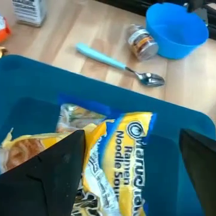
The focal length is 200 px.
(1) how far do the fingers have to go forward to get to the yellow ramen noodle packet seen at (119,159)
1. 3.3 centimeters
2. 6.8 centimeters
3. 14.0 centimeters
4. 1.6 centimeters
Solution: 2
